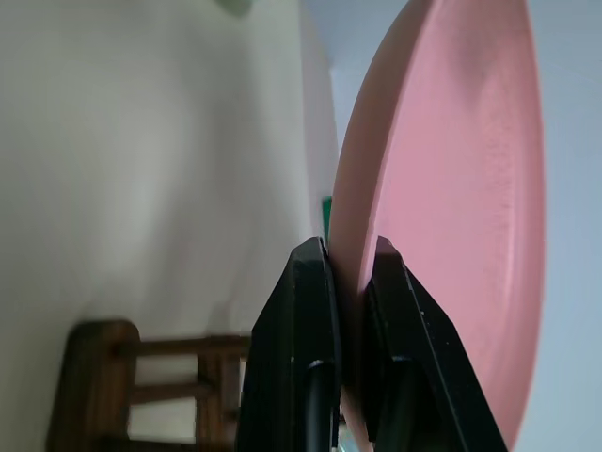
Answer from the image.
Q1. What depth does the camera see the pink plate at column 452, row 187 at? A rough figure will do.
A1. Approx. 0.16 m

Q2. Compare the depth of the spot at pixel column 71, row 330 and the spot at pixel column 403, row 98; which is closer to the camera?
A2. The spot at pixel column 403, row 98

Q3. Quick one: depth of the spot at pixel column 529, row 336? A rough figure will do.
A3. Approx. 0.20 m

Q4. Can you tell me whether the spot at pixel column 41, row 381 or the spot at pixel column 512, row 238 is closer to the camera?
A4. The spot at pixel column 41, row 381

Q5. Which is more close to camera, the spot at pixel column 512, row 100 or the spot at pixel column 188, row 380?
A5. The spot at pixel column 512, row 100

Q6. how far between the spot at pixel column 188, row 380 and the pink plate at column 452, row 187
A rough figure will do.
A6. Approx. 0.19 m

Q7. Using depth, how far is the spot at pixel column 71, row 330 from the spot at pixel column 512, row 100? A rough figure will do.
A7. Approx. 0.24 m

